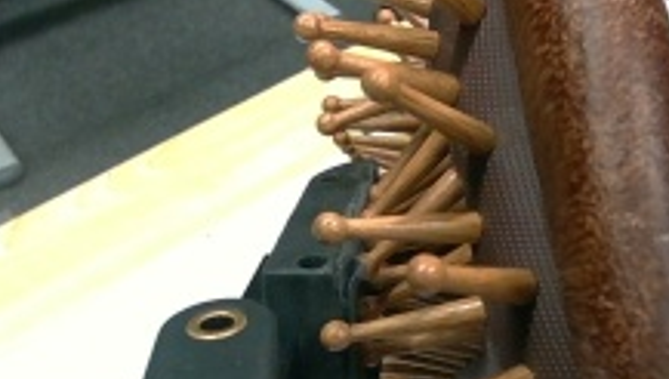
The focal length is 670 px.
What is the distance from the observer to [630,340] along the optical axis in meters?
0.057

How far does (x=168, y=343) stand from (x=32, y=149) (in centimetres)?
142.4

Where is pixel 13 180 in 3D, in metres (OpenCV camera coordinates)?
(-0.572, -0.012, 1.334)

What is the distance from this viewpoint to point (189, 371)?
70 millimetres

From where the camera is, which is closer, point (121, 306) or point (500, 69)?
point (500, 69)

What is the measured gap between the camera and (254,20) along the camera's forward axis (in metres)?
1.667

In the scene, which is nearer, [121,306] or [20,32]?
[121,306]

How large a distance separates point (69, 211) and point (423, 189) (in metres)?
0.353

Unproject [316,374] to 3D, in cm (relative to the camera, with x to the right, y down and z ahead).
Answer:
(-0.2, 2.4, 8.8)

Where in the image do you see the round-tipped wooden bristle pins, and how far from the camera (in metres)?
(408,229), 0.084 metres

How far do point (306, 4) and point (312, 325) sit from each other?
1.625 m

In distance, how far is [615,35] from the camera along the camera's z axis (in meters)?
0.061

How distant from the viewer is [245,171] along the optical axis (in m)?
0.424

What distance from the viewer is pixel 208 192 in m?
0.412

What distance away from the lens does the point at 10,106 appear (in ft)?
4.852

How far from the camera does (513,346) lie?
3.00 inches

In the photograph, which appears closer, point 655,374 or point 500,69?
point 655,374

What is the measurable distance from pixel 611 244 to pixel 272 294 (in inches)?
1.77
